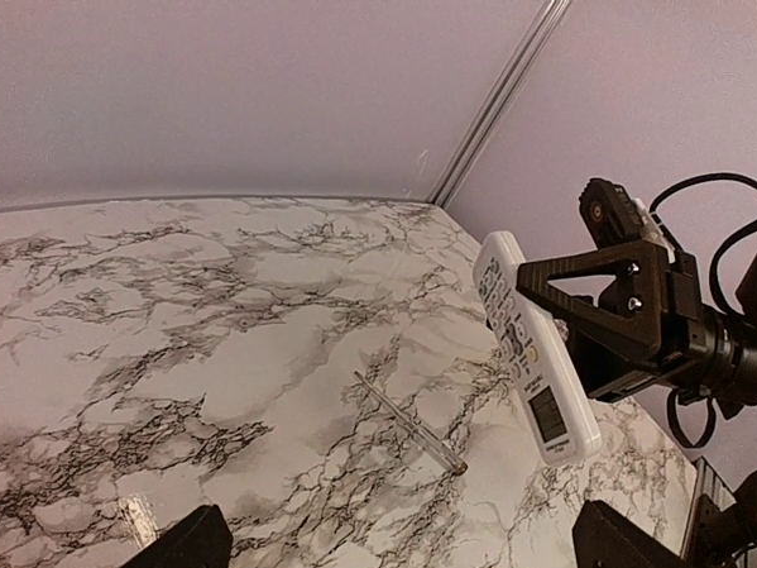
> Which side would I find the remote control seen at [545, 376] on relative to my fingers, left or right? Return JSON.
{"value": "right"}
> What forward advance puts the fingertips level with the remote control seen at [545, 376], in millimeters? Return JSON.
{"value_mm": 108}
